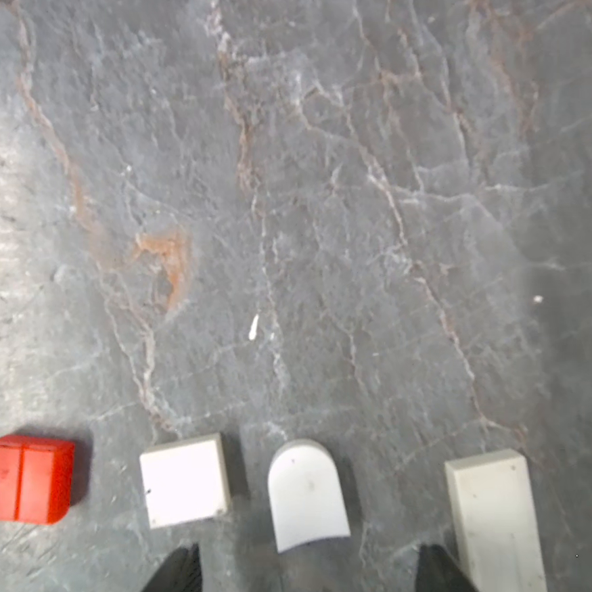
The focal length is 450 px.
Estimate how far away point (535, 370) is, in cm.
11.5
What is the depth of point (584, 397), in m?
0.12
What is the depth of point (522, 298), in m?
0.12
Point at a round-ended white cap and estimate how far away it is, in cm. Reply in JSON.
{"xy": [308, 494], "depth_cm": 10.5}
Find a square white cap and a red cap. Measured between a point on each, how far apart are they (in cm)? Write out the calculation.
Square white cap: pixel (185, 481), depth: about 10.4 cm
Red cap: pixel (29, 481), depth: about 10.2 cm
Difference across the image: about 3.4 cm
Depth difference = 10.4 - 10.2 = 0.2 cm
Distance = sqrt(difference across the image^2 + depth difference^2) = sqrt(3.4^2 + 0.2^2) = 3.4 cm
